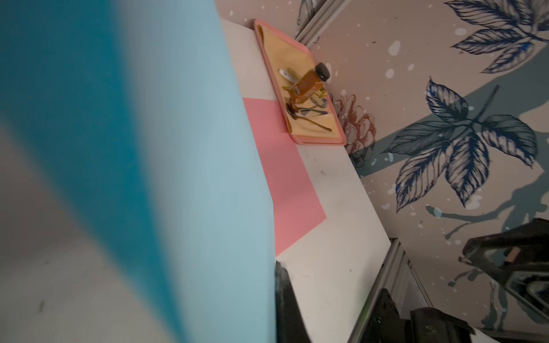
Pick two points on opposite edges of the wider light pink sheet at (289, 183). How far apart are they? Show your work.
Real size ≈ 30.5 cm
Opposite edges: (272, 100), (301, 237)
Size in pixels = √((301 - 272)² + (237 - 100)²) = 140 px
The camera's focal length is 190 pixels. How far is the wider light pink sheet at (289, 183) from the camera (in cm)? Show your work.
Depth = focal length · real size / size in pixels = 190 · 30.5 / 140 = 41.4 cm
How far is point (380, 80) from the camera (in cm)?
58.9
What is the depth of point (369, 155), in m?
0.656
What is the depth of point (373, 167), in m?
0.655
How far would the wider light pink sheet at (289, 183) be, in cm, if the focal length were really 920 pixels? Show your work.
Depth = focal length · real size / size in pixels = 920 · 30.5 / 140 = 200.4 cm
